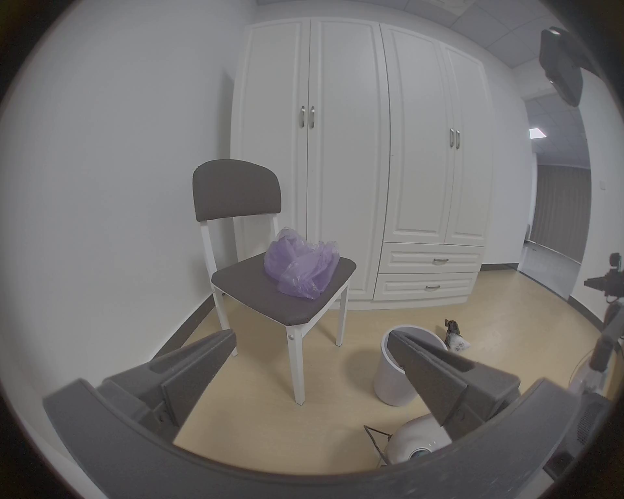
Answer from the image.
Prompt: Tell me which of the surface at (217, 190) and the surface at (280, 310) sits nearer to the lens.
Response: the surface at (280, 310)

Prompt: For this image, determine the depth of the surface at (347, 388).
Response: 52.4cm

Prompt: Depth of the surface at (377, 102) from the viewer?
Response: 62.2cm

Prompt: Find the depth of the surface at (419, 285).
Response: 91.8cm

Prompt: Out of the surface at (242, 390) and the surface at (451, 176), which is closer in?
Response: the surface at (242, 390)

Prompt: Between the surface at (419, 285) and the surface at (217, 190), what's the distance?
Response: 113.6cm

